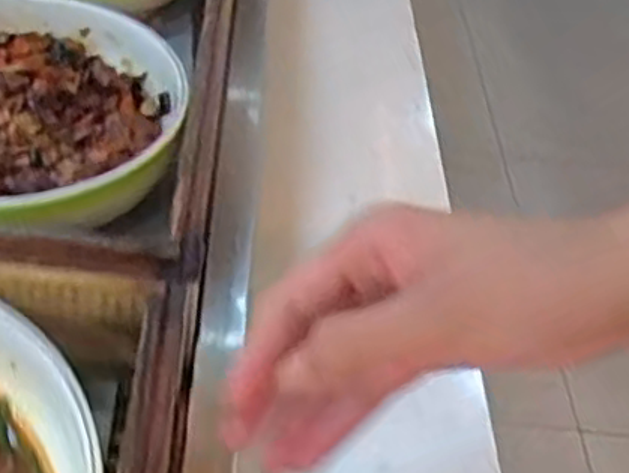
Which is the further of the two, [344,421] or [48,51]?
[48,51]

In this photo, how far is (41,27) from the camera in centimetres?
65.3

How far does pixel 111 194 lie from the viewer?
0.499 metres

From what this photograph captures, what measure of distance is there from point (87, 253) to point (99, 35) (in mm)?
262

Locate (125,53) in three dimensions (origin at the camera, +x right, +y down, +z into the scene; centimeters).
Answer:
(-13.9, -13.5, 64.1)

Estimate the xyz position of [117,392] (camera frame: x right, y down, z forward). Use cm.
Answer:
(-10.4, 8.3, 47.0)

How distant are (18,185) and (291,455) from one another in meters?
0.279

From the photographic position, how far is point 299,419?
14.56 inches

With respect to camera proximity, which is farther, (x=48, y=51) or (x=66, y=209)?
(x=48, y=51)

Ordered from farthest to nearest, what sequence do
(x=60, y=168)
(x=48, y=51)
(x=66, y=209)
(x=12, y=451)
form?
1. (x=48, y=51)
2. (x=60, y=168)
3. (x=66, y=209)
4. (x=12, y=451)

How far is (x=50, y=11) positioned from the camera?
65.2 cm

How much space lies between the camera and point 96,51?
0.648m

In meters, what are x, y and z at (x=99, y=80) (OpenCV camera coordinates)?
(-0.156, -0.114, 0.633)

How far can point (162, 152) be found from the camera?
528mm

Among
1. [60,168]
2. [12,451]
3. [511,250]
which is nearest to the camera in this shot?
[511,250]

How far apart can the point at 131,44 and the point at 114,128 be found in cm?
7.1

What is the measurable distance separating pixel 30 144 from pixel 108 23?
122 millimetres

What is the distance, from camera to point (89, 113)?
612 mm

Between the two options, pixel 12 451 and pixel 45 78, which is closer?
pixel 12 451

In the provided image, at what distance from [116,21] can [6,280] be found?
27.2cm

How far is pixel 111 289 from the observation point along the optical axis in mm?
435

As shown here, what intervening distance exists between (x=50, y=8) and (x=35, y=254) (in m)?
0.281

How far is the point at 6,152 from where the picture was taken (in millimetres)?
564
